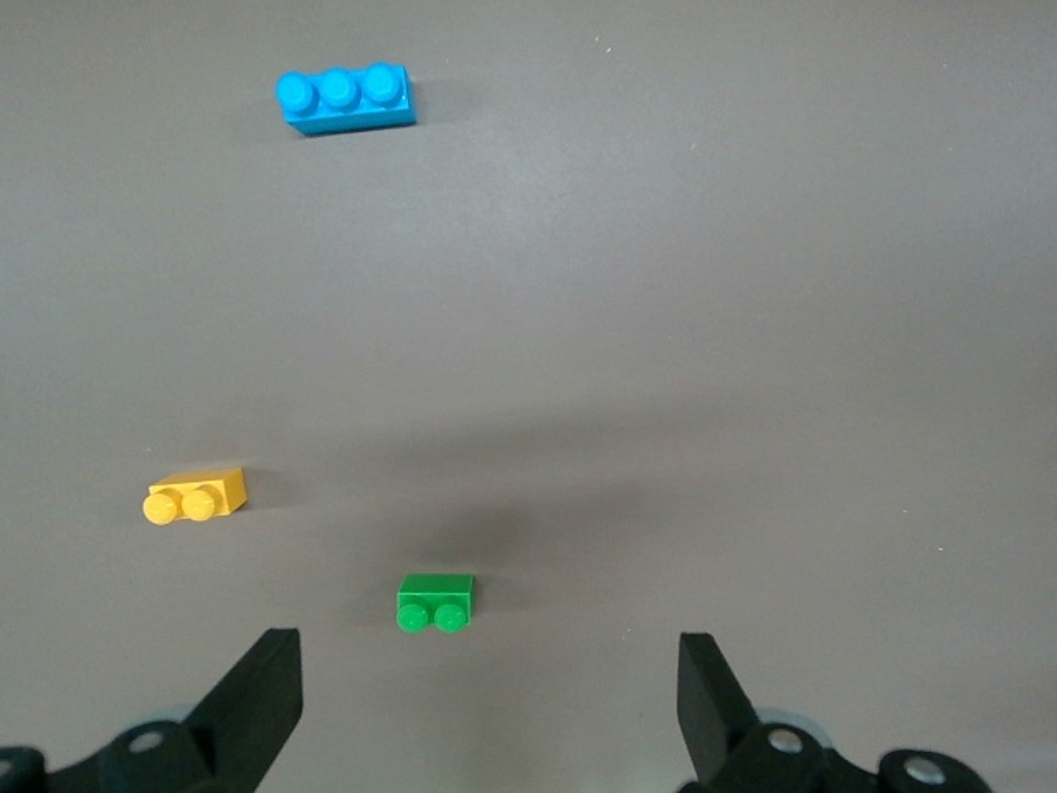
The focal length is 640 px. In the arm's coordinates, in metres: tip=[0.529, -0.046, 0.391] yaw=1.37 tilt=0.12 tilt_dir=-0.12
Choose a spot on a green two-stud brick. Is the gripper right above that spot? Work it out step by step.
Green two-stud brick: pixel (435, 598)
Where the gripper would land: (516, 380)
Offset right in the image ≈ -0.074 m
Offset up in the image ≈ -0.180 m
Image right, in the arm's axes = (cos(yaw), sin(yaw)) = (cos(1.37), sin(1.37)) = (0.199, 0.980)
Image up, in the arm's axes = (-sin(yaw), cos(yaw)) = (-0.980, 0.199)
Move = offset right × image right + offset up × image up = -0.074 × (0.199, 0.980) + (-0.180) × (-0.980, 0.199) = (0.162, -0.108) m
New position = tip + move = (0.529, -0.046) + (0.162, -0.108) = (0.691, -0.154) m
Length of the move = √(0.162² + (-0.108)²) = 0.195 m
Lined up (within 0.02 m)? 0.195 ≥ 0.02, so no
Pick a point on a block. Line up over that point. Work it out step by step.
Block: pixel (339, 99)
Where the gripper would land: (516, 380)
Offset right in the image ≈ -0.122 m
Offset up in the image ≈ 0.218 m
Image right, in the arm's axes = (cos(yaw), sin(yaw)) = (cos(1.37), sin(1.37)) = (0.199, 0.980)
Image up, in the arm's axes = (-sin(yaw), cos(yaw)) = (-0.980, 0.199)
Move = offset right × image right + offset up × image up = -0.122 × (0.199, 0.980) + 0.218 × (-0.980, 0.199) = (-0.238, -0.076) m
New position = tip + move = (0.529, -0.046) + (-0.238, -0.076) = (0.291, -0.122) m
Length of the move = √((-0.238)² + (-0.076)²) = 0.250 m
Lined up before the move (within 0.02 m)? 0.250 ≥ 0.02, so no
